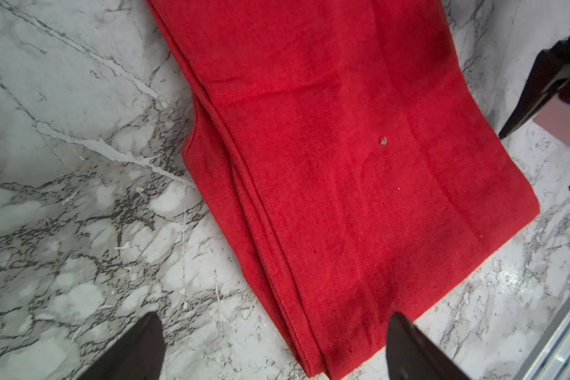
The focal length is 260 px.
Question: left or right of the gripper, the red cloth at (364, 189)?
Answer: Right.

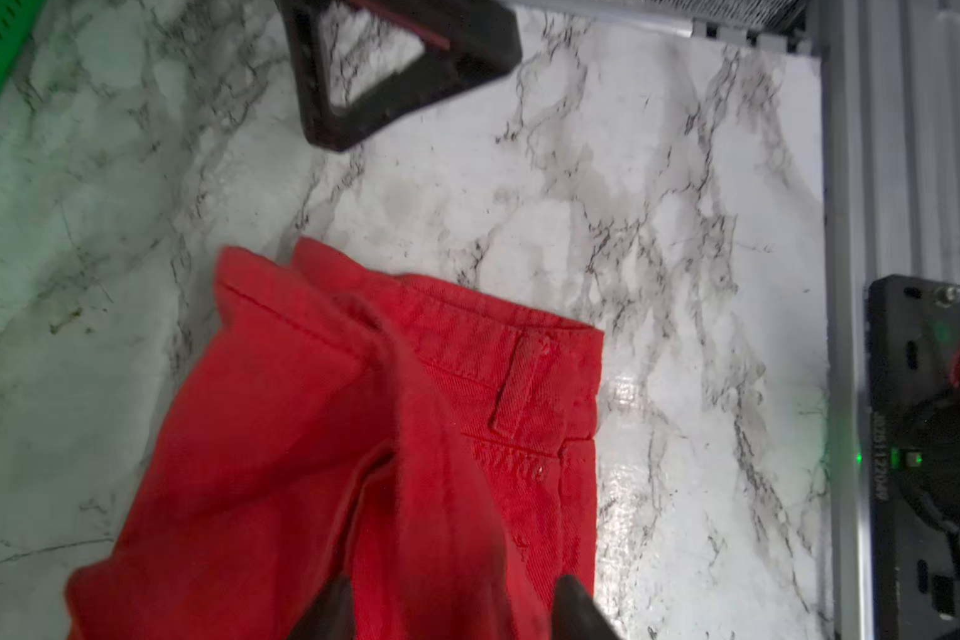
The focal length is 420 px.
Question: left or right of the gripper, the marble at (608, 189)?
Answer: Right.

